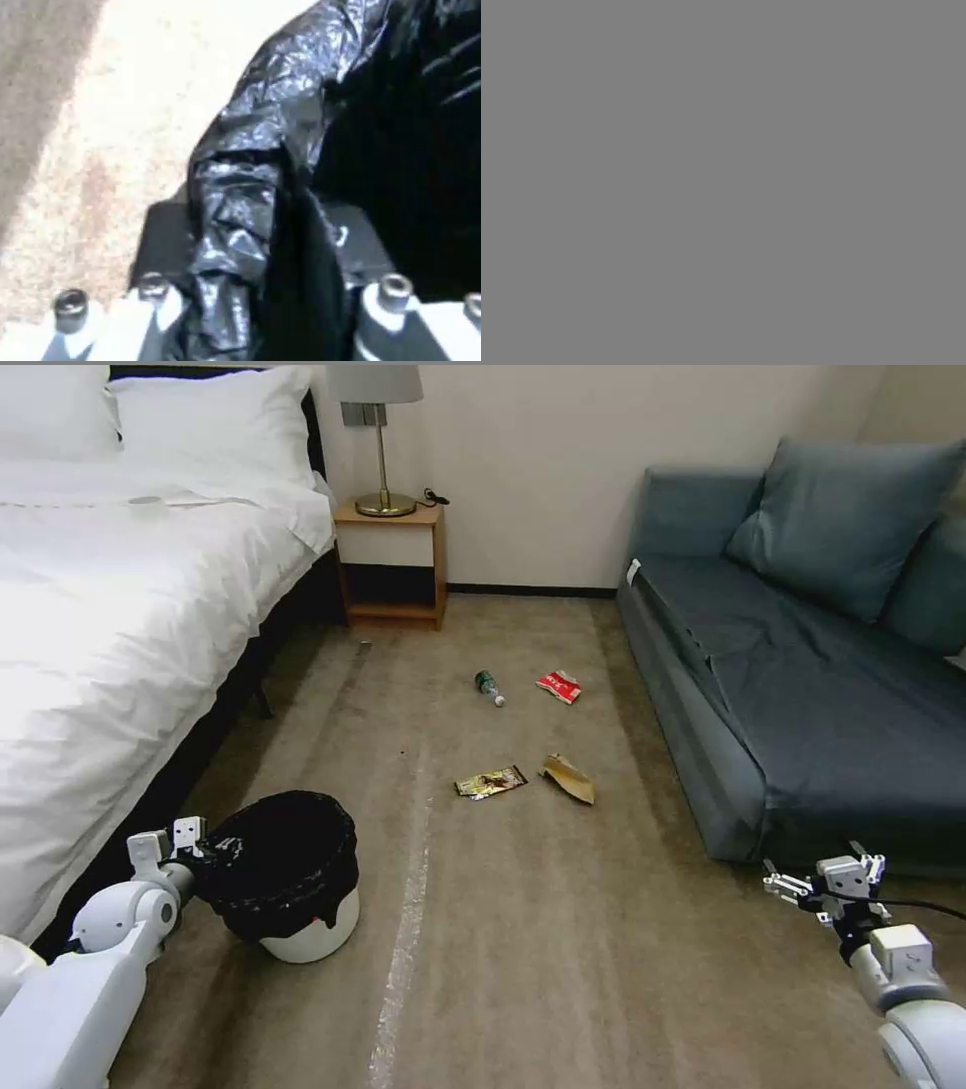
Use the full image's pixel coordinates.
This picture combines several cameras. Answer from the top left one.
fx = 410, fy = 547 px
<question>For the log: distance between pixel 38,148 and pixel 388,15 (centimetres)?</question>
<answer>32.2 centimetres.</answer>
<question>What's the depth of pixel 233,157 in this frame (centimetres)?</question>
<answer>11.9 centimetres.</answer>
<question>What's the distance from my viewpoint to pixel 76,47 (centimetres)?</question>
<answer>41.9 centimetres.</answer>
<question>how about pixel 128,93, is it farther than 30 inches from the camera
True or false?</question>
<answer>False.</answer>
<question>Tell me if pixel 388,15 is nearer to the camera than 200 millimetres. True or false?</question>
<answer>True.</answer>
